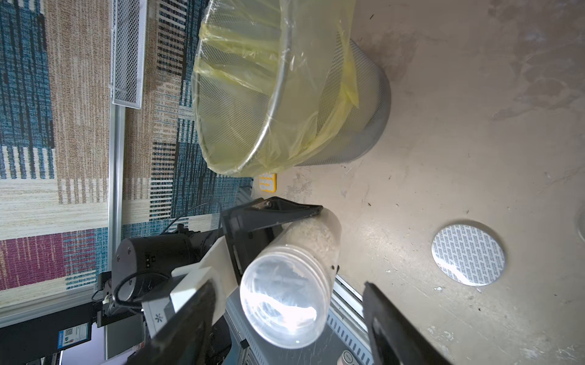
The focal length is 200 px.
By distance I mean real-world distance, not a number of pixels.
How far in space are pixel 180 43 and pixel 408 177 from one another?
2.109 ft

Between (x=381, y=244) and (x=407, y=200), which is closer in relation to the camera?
(x=407, y=200)

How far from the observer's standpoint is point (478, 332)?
0.30 m

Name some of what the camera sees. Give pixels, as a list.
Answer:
- clear lid (284, 304)

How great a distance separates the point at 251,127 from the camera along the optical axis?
428 mm

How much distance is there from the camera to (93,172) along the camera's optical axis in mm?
536

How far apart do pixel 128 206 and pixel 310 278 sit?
0.70m

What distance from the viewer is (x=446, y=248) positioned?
1.061 ft

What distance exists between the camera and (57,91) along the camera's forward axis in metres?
0.45

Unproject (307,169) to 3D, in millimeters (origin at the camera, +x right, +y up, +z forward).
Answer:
(50, 28, 552)

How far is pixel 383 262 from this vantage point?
40.4 centimetres

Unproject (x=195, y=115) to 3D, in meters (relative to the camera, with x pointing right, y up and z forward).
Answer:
(-0.170, 0.110, 0.373)

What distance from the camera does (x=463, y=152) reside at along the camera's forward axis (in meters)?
0.31

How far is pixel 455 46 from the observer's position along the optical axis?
0.32m

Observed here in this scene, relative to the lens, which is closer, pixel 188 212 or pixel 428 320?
pixel 428 320

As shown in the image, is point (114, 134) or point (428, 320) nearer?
point (428, 320)

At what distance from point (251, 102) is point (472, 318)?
0.50m

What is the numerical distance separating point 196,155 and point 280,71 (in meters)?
0.58
